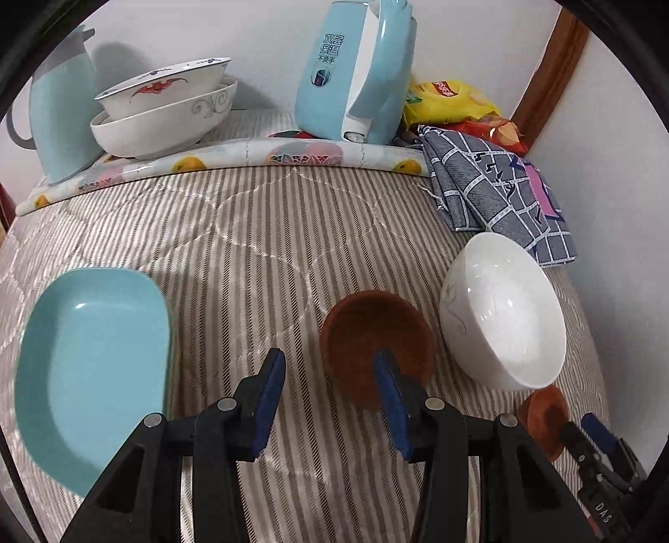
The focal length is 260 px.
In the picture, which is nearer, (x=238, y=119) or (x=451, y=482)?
(x=451, y=482)

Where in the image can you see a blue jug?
(63, 117)

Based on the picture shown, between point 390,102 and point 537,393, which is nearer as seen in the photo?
point 537,393

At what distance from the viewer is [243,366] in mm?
150

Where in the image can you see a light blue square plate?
(92,368)

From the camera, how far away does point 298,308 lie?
177 millimetres

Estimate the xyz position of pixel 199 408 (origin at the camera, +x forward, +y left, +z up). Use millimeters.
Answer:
(130, 80, -72)

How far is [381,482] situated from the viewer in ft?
0.415

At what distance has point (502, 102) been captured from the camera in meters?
0.355

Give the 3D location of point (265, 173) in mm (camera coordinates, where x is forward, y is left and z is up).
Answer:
(241, 67, 120)

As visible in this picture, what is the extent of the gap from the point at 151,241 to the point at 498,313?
303mm

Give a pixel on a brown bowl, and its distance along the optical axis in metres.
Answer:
[372,334], 0.157 metres

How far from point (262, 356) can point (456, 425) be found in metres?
0.123

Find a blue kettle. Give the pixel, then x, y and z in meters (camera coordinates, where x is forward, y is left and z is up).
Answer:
(356,71), at (0.199, -0.028, 0.233)

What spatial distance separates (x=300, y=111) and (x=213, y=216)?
0.195 meters

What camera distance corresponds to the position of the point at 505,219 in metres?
0.202

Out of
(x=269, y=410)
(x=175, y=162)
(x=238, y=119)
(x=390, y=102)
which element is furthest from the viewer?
(x=238, y=119)

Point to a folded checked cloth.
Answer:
[502,188]

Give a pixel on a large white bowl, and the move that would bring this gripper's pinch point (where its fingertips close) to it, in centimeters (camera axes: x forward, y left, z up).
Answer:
(506, 309), offset (5.2, -15.2, 1.8)

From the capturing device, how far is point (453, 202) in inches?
9.59

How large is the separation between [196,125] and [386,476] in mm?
349

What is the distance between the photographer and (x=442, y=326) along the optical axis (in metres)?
0.167

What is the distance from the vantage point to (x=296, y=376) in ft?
0.504
